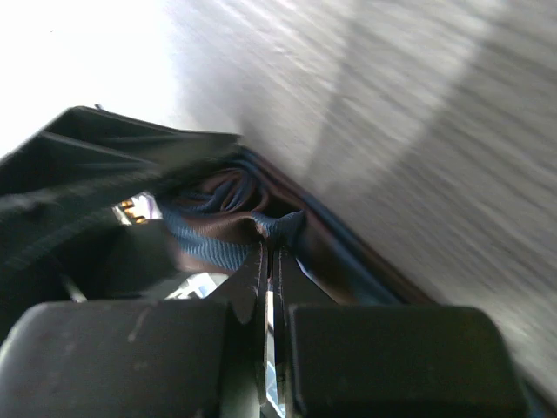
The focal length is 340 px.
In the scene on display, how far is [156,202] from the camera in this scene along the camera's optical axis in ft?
0.520

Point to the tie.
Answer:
[218, 239]

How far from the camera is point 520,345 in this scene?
0.273 feet

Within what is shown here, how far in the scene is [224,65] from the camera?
0.136 metres

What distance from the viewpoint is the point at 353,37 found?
78 mm

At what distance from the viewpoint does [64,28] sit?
0.468 m

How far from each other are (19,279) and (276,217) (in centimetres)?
10.2

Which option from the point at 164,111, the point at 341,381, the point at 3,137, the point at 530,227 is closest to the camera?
the point at 341,381

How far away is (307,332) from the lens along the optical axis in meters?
0.034

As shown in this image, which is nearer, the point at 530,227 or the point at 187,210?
the point at 530,227

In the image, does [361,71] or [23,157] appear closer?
[361,71]

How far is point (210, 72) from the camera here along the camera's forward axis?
0.151m

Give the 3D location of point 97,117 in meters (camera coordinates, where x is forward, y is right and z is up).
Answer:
(0.156, -0.084, 0.042)

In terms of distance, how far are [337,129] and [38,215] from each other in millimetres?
101

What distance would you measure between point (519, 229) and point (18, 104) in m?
0.894

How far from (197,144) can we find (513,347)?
0.128 m

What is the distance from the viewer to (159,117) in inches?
10.72

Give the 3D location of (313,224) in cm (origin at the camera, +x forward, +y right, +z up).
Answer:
(13.1, 1.3, -0.6)
